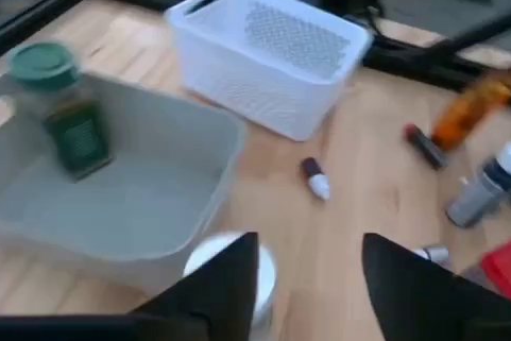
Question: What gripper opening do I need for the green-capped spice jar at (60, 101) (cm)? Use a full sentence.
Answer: The breadth of the green-capped spice jar at (60, 101) is about 4.2cm.

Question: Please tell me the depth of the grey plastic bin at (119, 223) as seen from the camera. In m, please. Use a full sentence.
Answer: The distance between the lens and the grey plastic bin at (119, 223) is 0.289m.

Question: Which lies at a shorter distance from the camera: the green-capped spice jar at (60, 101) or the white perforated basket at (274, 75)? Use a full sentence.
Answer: Of the two, the green-capped spice jar at (60, 101) and the white perforated basket at (274, 75), the one nearest the camera is the green-capped spice jar.

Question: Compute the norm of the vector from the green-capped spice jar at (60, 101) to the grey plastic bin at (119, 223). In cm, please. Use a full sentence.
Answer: The vector from the green-capped spice jar at (60, 101) to the grey plastic bin at (119, 223) has a length of 10.4cm.

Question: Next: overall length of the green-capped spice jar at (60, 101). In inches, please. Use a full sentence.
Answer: In the real world, the longest dimension of the green-capped spice jar at (60, 101) is about 4.3in.

